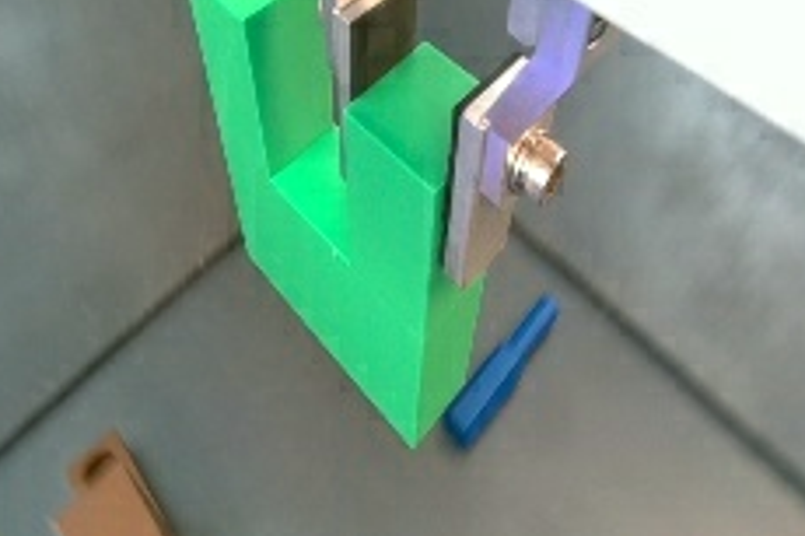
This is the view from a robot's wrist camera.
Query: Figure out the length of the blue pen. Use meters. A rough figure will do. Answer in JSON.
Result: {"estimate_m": 0.10}
